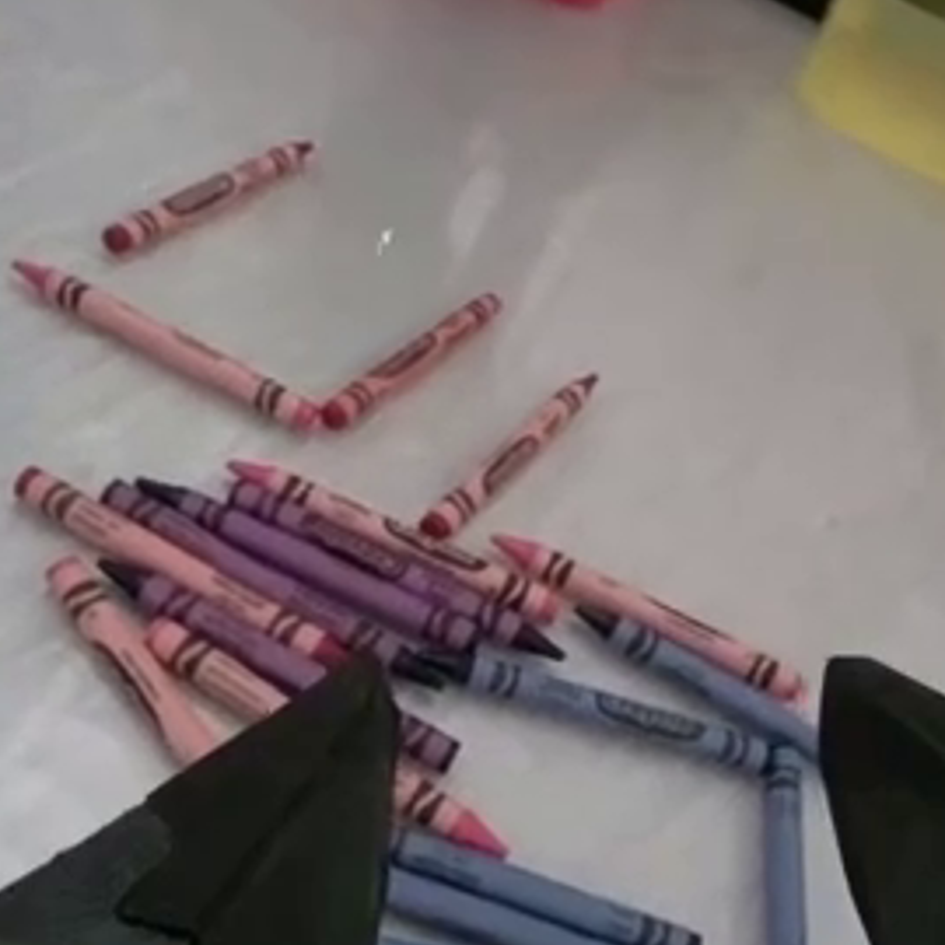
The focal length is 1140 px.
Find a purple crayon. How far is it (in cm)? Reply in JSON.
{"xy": [372, 558], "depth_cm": 28.2}
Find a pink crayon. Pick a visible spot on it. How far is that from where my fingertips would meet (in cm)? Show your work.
Where the fingertips would meet: pixel (607, 720), depth ≈ 11.0 cm
Pink crayon: pixel (180, 351), depth ≈ 31.0 cm
Forward = object depth - fingertip depth = 31.0 - 11.0 = 20.0 cm
Right of the fingertips ≈ -9.8 cm
Down from the fingertips ≈ -6.5 cm
Distance = √(forward² + right² + down²) = √(20.0² + (-9.8)² + (-6.5)²) = 23.2 cm
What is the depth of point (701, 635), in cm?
30.3
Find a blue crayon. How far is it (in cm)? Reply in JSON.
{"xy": [428, 855], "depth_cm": 23.5}
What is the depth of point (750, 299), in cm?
44.0
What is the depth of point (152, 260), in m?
0.339
